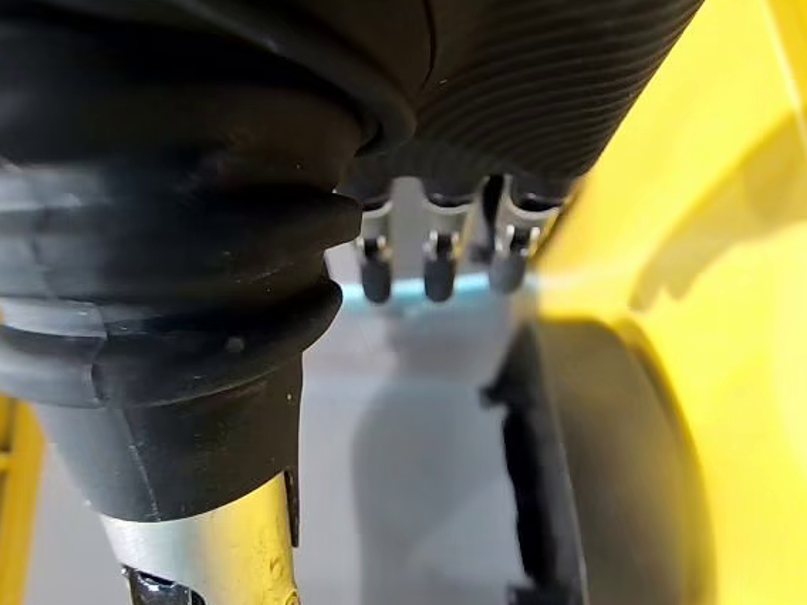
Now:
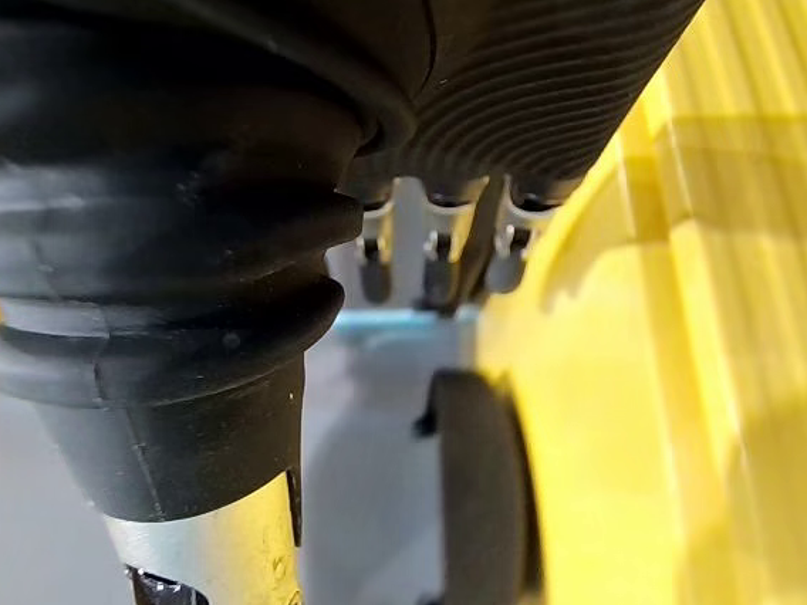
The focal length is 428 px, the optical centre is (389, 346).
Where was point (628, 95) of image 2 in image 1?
on the gripper
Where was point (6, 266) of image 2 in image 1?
on the gripper
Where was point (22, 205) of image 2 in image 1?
on the gripper
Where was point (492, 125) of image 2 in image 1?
on the gripper
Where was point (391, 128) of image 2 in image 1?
on the gripper
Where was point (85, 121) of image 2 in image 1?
on the gripper
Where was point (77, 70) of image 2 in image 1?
on the gripper
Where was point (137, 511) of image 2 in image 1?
on the gripper
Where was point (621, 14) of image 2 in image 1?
on the gripper
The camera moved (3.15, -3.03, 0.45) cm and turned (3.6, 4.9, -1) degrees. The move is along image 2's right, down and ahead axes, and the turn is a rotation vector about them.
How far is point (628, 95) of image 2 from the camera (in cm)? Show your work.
Match in image 1: it moves with the camera, so can't triangulate
Depth by eye ≈ 8.1 cm
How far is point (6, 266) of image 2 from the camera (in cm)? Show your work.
Match in image 1: it moves with the camera, so can't triangulate
Depth by eye ≈ 4.5 cm
